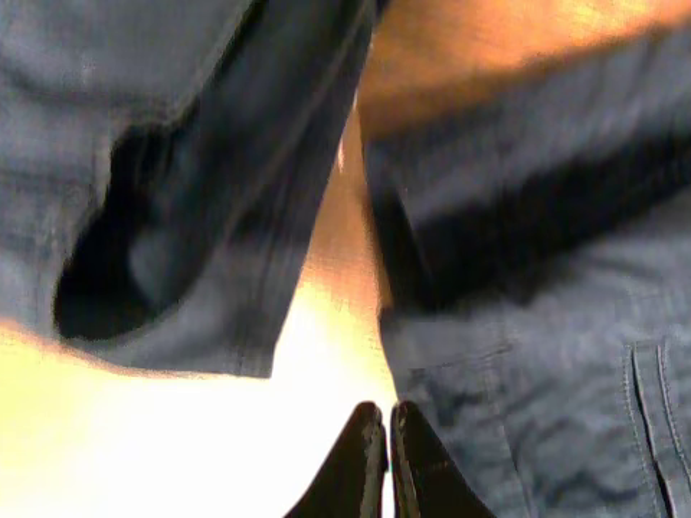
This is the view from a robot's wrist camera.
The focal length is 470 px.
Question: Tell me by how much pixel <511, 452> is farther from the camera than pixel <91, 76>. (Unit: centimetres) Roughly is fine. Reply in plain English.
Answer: The depth of pixel <511, 452> exceeds that of pixel <91, 76> by 11cm.

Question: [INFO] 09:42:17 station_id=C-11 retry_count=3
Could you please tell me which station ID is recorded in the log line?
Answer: The station ID in the log line is C-11.

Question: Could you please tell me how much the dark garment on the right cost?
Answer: I can't tell from the photo.

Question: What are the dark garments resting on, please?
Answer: An orange-brown surface

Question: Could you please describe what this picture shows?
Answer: Two dark pieces of clothing with visible stitching lie on a brightly lit, orange-brown surface, with the dark tips of a gripper at the bottom edge.

